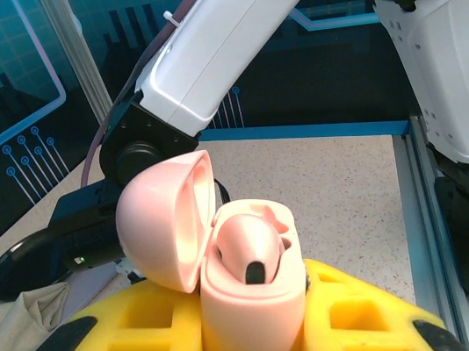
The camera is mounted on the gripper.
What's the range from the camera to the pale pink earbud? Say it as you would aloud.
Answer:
six centimetres
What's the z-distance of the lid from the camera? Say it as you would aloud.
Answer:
six centimetres
